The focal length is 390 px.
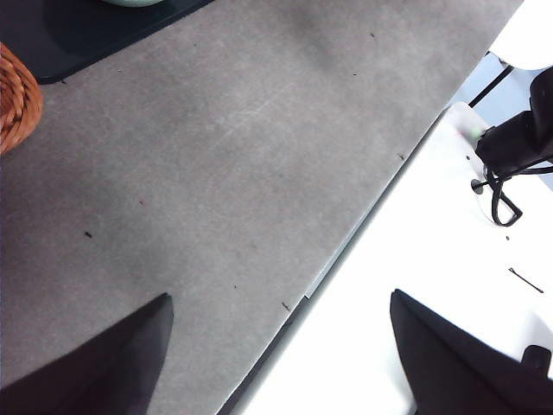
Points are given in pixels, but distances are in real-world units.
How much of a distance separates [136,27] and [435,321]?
13.53 inches

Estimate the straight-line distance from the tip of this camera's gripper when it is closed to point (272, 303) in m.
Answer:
0.202

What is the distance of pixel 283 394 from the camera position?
301mm

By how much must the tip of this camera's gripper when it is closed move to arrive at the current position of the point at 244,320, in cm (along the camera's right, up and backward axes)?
(-3.1, -5.8, -18.2)

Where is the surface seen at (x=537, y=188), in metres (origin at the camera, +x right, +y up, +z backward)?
(0.340, 0.027, -0.526)

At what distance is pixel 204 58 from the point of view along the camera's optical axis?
1.193 ft

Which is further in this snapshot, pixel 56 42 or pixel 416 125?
pixel 416 125

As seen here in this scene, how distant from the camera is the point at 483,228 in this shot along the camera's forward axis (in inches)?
17.96

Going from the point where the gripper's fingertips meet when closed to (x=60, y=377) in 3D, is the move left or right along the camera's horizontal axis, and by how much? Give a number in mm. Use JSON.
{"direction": "left", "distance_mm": 44}

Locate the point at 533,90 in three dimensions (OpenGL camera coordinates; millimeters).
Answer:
(262, 123, -413)

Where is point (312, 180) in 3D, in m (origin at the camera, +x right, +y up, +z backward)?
(0.028, 0.027, -0.374)

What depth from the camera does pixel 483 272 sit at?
1.425ft

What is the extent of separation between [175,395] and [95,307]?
0.266ft

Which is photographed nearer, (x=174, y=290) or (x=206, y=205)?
(x=174, y=290)

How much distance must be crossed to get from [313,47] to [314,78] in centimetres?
3.9

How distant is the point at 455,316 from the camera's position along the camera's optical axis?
398 mm

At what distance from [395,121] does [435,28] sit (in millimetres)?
191

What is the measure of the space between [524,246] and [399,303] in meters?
0.449

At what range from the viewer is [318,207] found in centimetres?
36.7

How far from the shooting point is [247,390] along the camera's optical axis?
0.963 ft

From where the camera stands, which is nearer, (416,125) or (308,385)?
(308,385)

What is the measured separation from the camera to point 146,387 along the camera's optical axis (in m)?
0.104

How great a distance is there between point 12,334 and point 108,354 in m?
0.207

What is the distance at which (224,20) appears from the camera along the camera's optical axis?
0.387 meters

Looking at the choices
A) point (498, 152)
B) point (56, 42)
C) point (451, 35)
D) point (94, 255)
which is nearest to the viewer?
point (94, 255)

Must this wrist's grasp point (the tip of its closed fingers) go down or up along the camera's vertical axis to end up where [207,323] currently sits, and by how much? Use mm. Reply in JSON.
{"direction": "down", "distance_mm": 57}

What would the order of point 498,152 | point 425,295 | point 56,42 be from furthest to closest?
point 498,152 > point 425,295 > point 56,42
